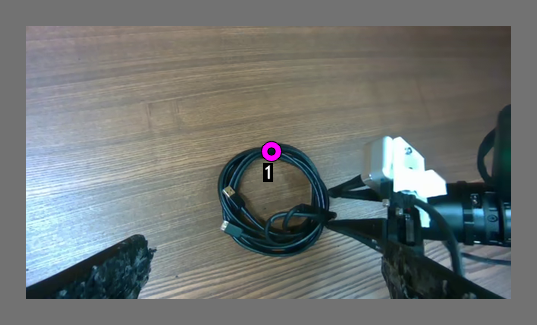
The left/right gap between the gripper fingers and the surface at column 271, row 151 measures 3 millimeters right.
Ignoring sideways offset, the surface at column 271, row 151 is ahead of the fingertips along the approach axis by 238 millimeters.
